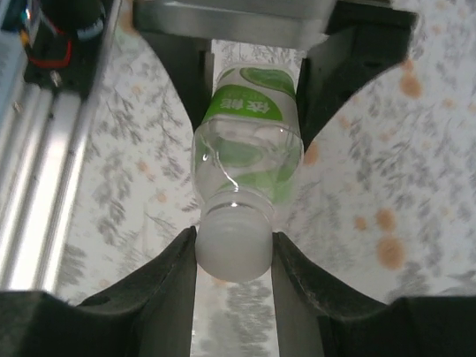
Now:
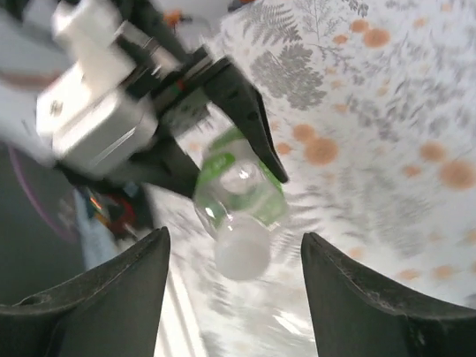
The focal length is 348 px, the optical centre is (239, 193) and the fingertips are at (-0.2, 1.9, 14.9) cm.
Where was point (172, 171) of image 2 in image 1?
[204, 73]
